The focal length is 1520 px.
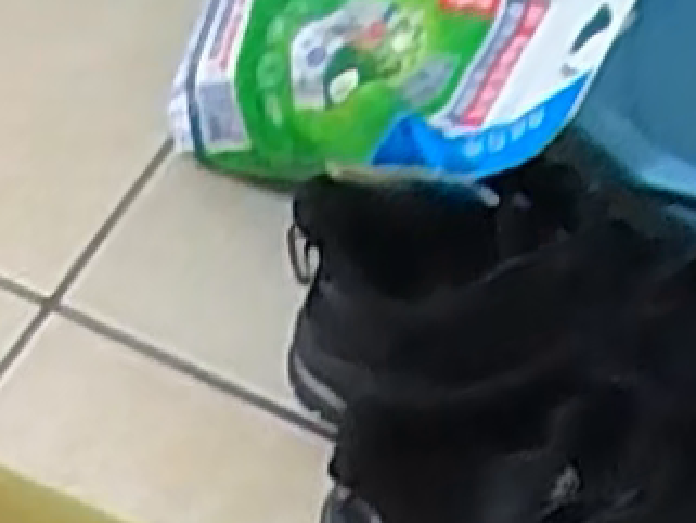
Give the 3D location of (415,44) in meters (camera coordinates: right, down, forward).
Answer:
(0.031, -0.101, 0.706)

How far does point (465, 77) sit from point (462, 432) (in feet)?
0.515

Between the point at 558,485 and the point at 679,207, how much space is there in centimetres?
12.3

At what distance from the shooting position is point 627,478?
59.0 cm

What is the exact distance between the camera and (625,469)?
1.937 ft

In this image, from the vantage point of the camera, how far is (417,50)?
2.308 feet

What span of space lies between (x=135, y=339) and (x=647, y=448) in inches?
11.08

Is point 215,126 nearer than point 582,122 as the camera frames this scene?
No

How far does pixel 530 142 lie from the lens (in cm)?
62.8

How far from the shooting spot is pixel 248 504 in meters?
0.701

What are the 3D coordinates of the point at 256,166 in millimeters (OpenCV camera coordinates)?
(-47, -50, 793)

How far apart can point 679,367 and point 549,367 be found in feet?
0.180

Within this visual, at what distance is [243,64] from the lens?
2.524 feet

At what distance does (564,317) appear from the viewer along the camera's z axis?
631 millimetres

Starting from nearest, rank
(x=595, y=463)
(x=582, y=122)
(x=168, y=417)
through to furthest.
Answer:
1. (x=595, y=463)
2. (x=582, y=122)
3. (x=168, y=417)

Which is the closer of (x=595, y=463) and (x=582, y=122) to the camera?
(x=595, y=463)

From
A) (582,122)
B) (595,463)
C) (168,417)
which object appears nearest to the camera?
(595,463)

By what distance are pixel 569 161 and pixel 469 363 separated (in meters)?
0.101

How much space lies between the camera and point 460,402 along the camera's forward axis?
2.140 feet

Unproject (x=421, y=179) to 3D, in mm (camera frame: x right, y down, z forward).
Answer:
(33, -36, 670)

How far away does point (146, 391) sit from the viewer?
0.738 metres

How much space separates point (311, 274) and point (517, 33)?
0.465 ft

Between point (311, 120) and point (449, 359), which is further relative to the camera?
point (311, 120)
